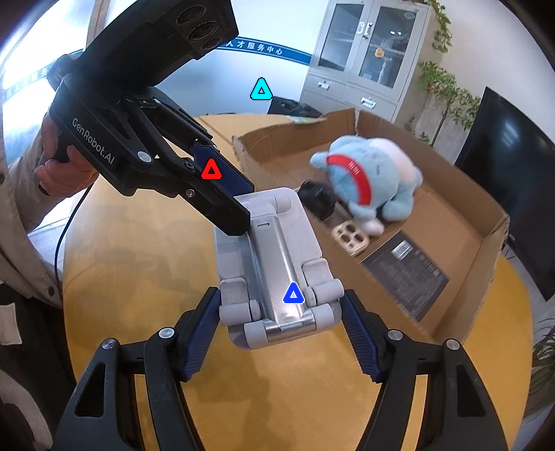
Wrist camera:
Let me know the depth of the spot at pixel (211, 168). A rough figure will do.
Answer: 15 cm.
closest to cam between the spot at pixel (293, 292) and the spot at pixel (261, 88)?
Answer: The spot at pixel (293, 292).
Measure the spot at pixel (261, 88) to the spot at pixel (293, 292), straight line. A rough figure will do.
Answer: 167 cm.
